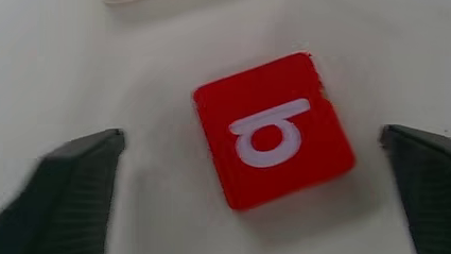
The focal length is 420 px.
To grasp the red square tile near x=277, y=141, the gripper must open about 32 mm.
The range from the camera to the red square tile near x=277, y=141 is 103 mm.
